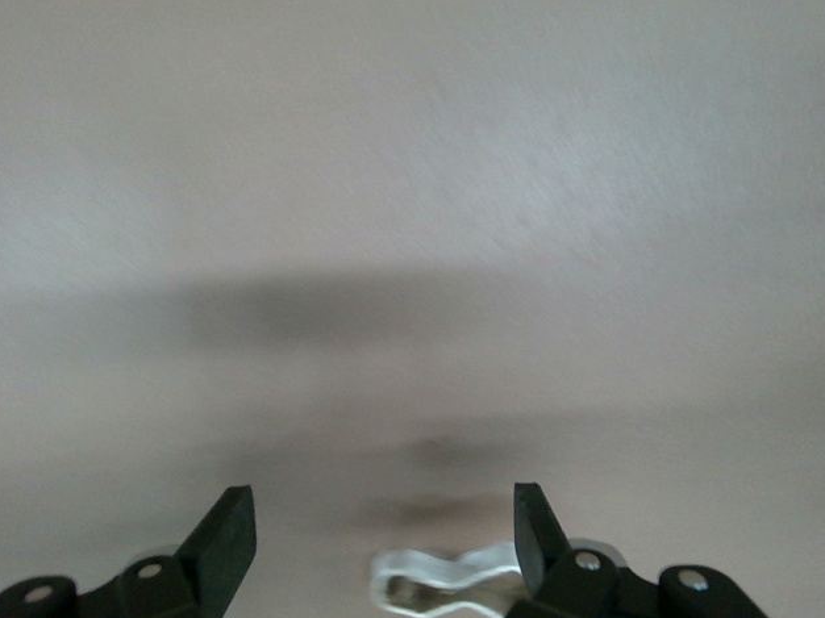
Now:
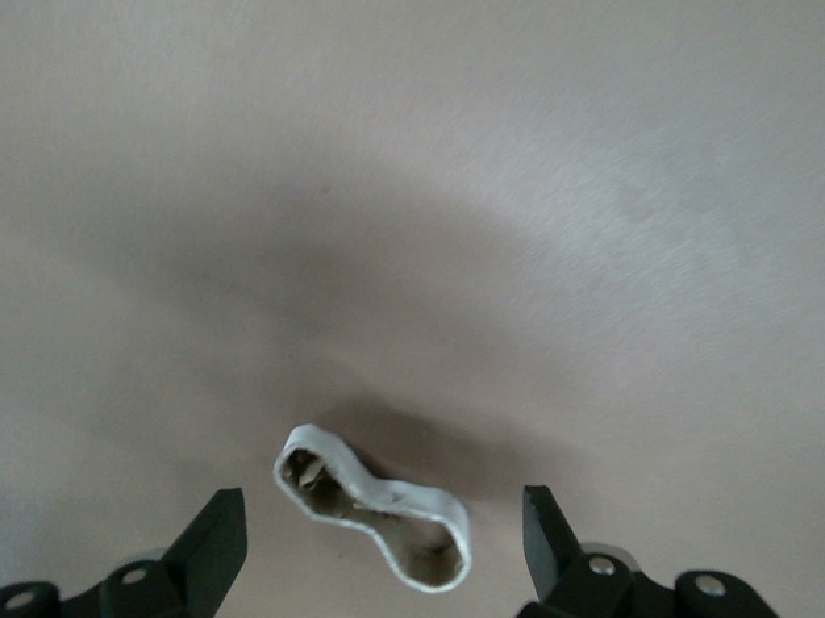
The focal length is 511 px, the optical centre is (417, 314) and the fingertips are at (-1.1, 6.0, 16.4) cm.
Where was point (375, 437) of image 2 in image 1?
[437, 528]
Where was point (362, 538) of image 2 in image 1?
[465, 612]
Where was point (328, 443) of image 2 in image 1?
[405, 560]
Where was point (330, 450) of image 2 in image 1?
[409, 564]
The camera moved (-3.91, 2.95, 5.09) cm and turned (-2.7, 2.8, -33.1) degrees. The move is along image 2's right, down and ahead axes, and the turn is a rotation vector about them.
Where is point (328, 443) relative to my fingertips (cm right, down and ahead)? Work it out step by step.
Same point in image 1: (405, 560)
Lens distortion: small
With the camera's turn undone = (405, 560) rotated by (2.7, -2.8, 33.1) degrees = (257, 482)
Parallax in x = 257 − 328 = -71 px
Pixels from centre = 257 − 417 = -160 px
Depth = (focal length × move right − pixels from centre × move ahead) ÷ parallax = (511 × (-3.91) − (-160) × 5.09) ÷ (-71) = (-1998.01 − (-814.4)) ÷ (-71) = -1183.61 ÷ (-71) = 16.7 cm
Right of the camera = (x − centre x) × depth ÷ focal length = (328 − 417) × 16.7 ÷ 511 = -2.9 cm
Down from the camera = (y − centre y) × depth ÷ focal length = (443 − 314) × 16.7 ÷ 511 = 4.2 cm
Offset = (right, down, depth) − fingertips = (-2.9, 4.2, 16.7) − (-1.1, 6.0, 16.4) = (-1.8, -1.8, 0.3) cm
Is that point where the fingertips would close? maybe
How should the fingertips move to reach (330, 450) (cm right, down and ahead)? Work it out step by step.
Same point in image 1: (409, 564)
Lens distortion: small
With the camera's turn undone = (409, 564) rotated by (2.7, -2.8, 33.1) degrees = (259, 487)
Parallax in x = 259 − 330 = -71 px
Pixels from centre = 259 − 417 = -158 px
Depth = (focal length × move right − pixels from centre × move ahead) ÷ parallax = (511 × (-3.91) − (-158) × 5.09) ÷ (-71) = (-1998.01 − (-804.22)) ÷ (-71) = -1193.79 ÷ (-71) = 16.8 cm
Right of the camera = (x − centre x) × depth ÷ focal length = (330 − 417) × 16.8 ÷ 511 = -2.9 cm
Down from the camera = (y − centre y) × depth ÷ focal length = (450 − 314) × 16.8 ÷ 511 = 4.5 cm
Offset = (right, down, depth) − fingertips = (-2.9, 4.5, 16.8) − (-1.1, 6.0, 16.4) = (-1.8, -1.5, 0.4) cm
Is that point where the fingertips would close? maybe
